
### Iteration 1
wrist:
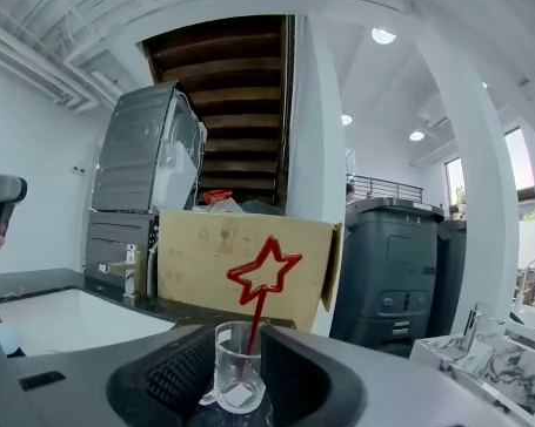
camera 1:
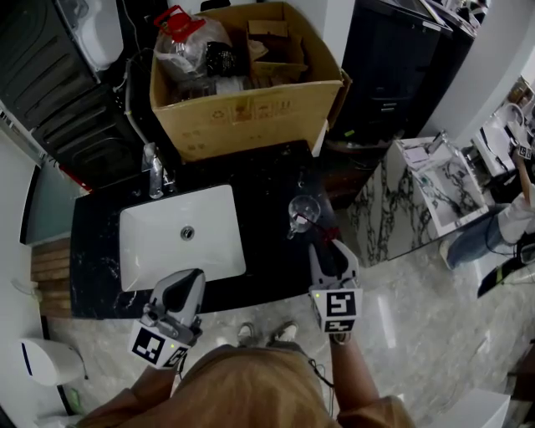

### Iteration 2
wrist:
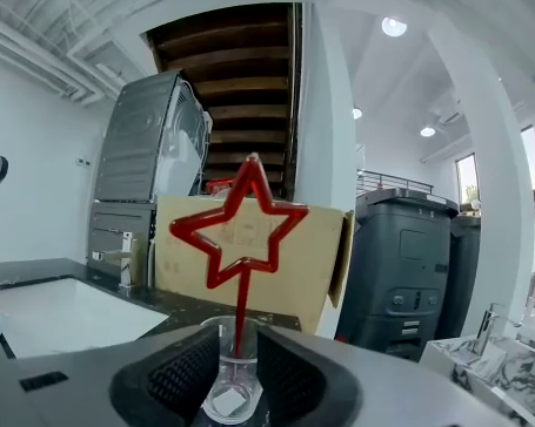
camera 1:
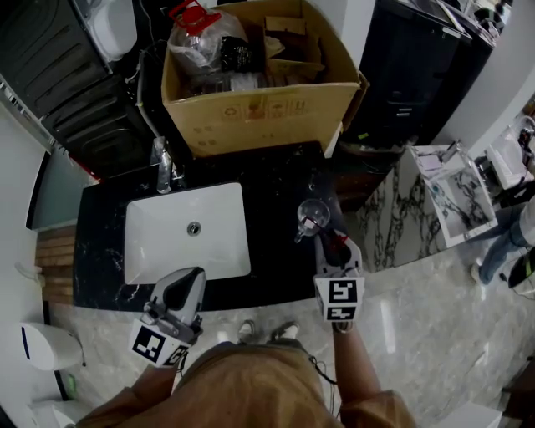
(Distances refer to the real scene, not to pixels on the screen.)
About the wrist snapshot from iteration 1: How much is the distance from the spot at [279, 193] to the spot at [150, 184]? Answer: 74.6in
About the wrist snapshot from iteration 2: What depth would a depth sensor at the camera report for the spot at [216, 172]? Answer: 97.6in
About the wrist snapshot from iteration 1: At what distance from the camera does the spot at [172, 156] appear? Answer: 37.3in
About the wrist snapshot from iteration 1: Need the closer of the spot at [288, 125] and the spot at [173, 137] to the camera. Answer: the spot at [173, 137]
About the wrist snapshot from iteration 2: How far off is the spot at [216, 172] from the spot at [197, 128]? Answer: 52.8in
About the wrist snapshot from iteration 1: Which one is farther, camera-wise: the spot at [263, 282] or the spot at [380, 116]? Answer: the spot at [380, 116]
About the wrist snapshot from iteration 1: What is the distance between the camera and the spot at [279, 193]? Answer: 99.5in
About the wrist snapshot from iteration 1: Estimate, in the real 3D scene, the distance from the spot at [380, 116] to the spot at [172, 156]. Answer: 164.7in
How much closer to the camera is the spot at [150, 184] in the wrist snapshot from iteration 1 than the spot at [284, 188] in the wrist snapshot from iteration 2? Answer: 65.1in
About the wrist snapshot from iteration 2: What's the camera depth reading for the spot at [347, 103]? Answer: 27.8in
